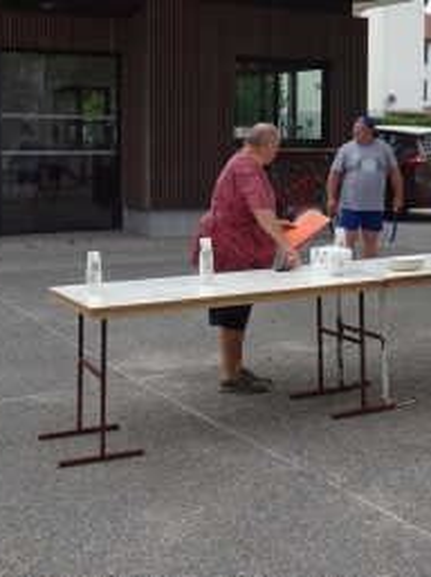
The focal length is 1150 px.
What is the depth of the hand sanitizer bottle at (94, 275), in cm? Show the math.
Edge pixels: (94, 250), (93, 293)
Actual size ≈ 22.5 cm
Size in pixels = √((94 - 93)² + (293 - 250)²) = 43 px
Depth = focal length · actual size / size in pixels = 1150 · 22.5 / 43 = 601.7 cm
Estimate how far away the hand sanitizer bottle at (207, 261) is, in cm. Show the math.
Edge pixels: (205, 237), (206, 284)
Actual size ≈ 25.8 cm
Size in pixels = √((206 - 205)² + (284 - 237)²) = 47 px
Depth = focal length · actual size / size in pixels = 1150 · 25.8 / 47 = 631.3 cm
